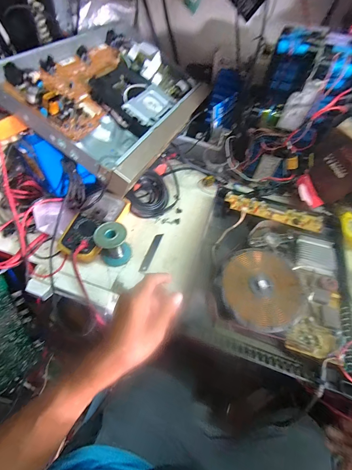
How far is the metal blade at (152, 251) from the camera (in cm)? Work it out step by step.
Edges: (159, 234), (141, 273)
True span ≈ 9.1 cm
Span in the image = √((159 - 141)² + (273 - 234)²) = 43 px
Focal length ≈ 230 px
Distance from the camera = focal length · true span / span in the image = 230 · 9.1 / 43 = 48.7 cm
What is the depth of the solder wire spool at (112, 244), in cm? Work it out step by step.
Edges: (113, 221), (113, 267)
True span ≈ 9.0 cm
Span in the image = 267 - 221 = 46 px
Distance from the camera = focal length · true span / span in the image = 230 · 9.0 / 46 = 45.0 cm
